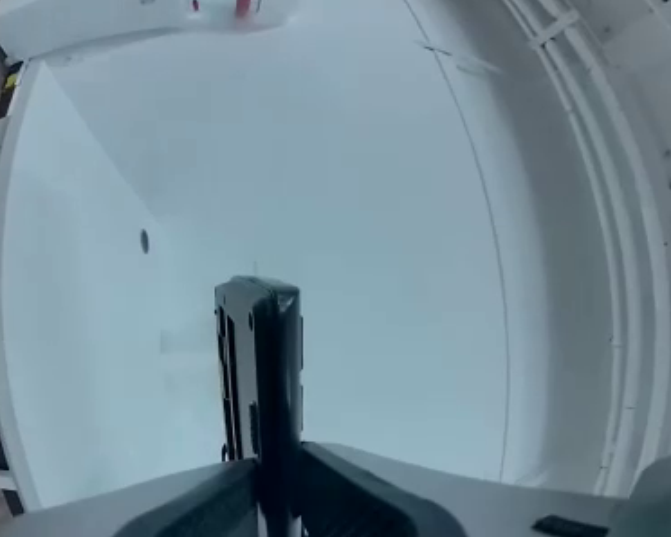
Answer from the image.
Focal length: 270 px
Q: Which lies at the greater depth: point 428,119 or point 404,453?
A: Point 428,119.
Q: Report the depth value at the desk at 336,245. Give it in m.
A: 1.002 m.
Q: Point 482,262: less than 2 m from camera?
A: Yes.
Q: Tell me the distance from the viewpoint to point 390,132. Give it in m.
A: 1.213 m.
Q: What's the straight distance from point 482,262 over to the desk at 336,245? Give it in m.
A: 0.771 m.
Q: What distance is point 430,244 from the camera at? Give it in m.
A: 1.178 m.
